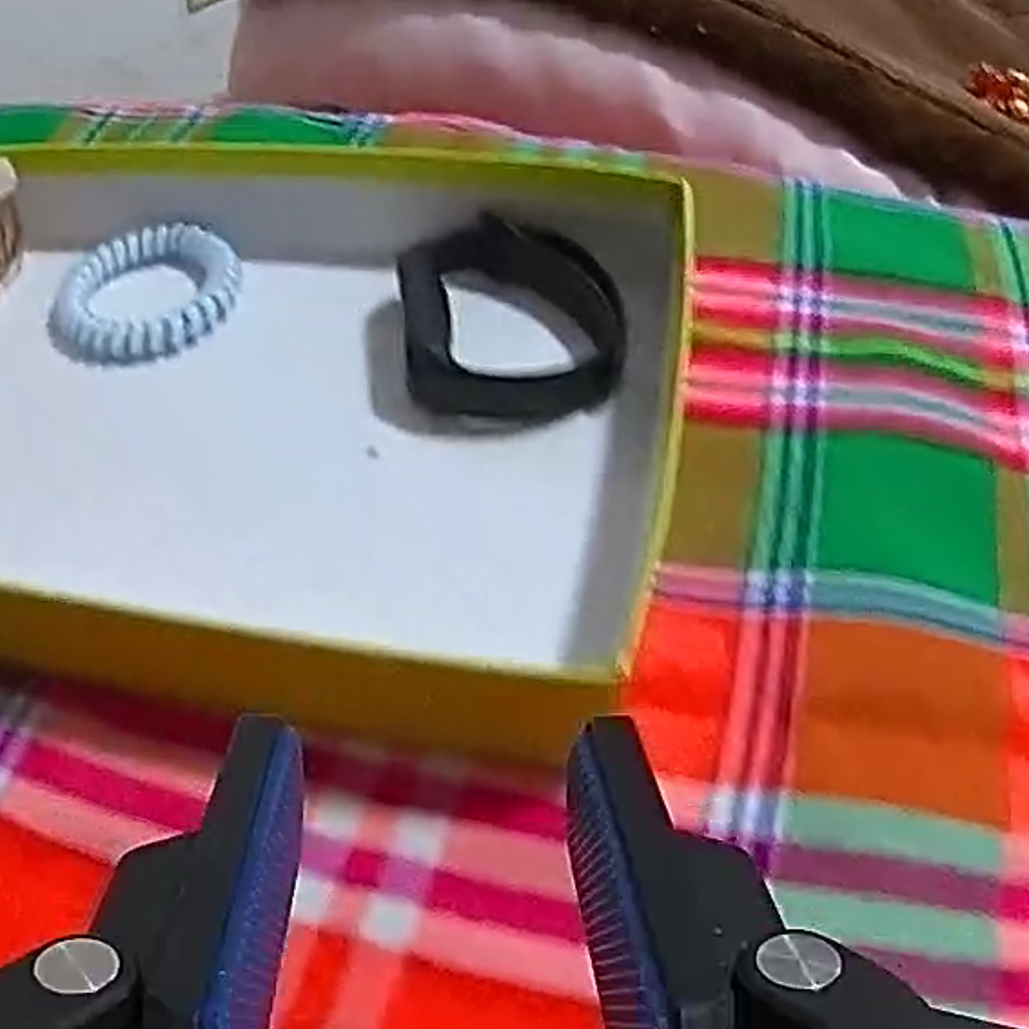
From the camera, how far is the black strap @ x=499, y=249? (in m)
It's 0.283 meters away.
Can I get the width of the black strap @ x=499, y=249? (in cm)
My estimate is 5.2 centimeters.
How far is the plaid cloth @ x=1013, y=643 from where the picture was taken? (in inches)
Around 7.9 inches.
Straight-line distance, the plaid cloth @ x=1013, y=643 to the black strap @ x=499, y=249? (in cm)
I get 15.8 centimeters.
